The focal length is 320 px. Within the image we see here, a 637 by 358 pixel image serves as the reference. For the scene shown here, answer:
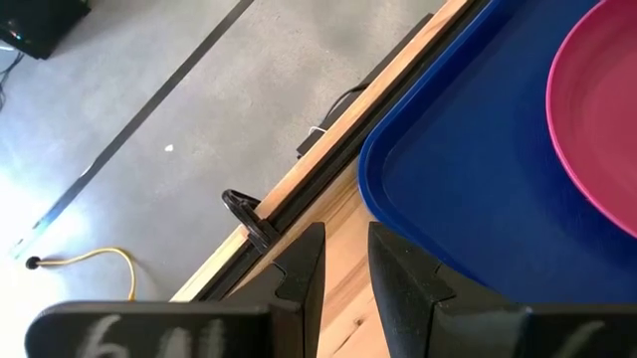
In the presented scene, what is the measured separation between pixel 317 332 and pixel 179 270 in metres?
1.428

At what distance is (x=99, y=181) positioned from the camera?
1603 millimetres

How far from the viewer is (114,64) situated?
1.785 m

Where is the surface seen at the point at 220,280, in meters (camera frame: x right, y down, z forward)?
(-0.103, 0.102, 0.329)

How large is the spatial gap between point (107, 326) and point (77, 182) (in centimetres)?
203.0

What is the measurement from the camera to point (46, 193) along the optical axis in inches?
66.79

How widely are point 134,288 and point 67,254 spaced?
18.49 inches

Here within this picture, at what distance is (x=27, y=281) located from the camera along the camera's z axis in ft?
5.180

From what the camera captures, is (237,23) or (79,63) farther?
(79,63)

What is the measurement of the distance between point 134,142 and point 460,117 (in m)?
1.668

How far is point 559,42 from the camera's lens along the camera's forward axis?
0.303 meters

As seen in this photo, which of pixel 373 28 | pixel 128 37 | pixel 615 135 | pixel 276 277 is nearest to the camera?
pixel 276 277

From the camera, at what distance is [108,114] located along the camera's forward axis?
1700mm

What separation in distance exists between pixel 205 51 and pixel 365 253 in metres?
1.613

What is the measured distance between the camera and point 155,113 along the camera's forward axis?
1.602 metres

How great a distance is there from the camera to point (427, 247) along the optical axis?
0.282 meters

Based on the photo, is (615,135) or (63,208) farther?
(63,208)

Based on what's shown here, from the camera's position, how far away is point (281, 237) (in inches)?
12.96

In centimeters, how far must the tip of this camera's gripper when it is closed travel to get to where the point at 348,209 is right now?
21.4

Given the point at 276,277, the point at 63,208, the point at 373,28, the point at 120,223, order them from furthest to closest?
1. the point at 63,208
2. the point at 120,223
3. the point at 373,28
4. the point at 276,277

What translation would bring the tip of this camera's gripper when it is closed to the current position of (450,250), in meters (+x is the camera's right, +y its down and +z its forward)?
(0.105, 0.042, 0.176)

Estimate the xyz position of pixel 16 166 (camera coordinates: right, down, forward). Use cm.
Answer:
(-173.9, -8.6, 182.3)

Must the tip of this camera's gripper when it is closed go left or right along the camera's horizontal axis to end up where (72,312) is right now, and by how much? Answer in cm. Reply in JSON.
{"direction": "left", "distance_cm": 3.8}

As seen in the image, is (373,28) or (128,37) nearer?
(373,28)

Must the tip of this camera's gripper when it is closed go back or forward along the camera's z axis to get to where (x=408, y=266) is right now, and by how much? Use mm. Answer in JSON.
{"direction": "back", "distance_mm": 36}

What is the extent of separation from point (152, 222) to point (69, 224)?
52.3cm

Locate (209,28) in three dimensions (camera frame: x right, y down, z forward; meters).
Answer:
(-0.568, -0.785, 1.637)
